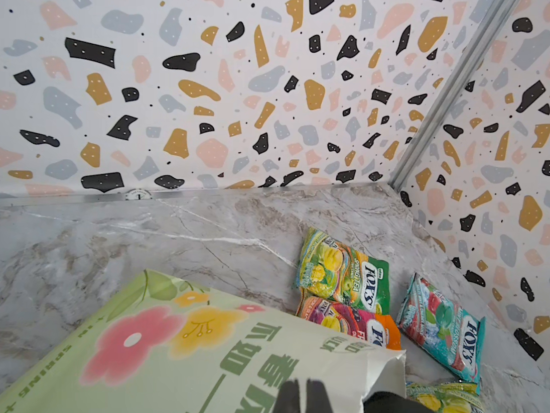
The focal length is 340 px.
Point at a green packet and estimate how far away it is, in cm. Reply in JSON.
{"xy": [338, 274], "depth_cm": 53.1}
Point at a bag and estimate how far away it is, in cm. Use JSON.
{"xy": [439, 326], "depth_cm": 53.5}
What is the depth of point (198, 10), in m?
0.43
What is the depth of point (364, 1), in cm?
52.7
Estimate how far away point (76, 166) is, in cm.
48.7
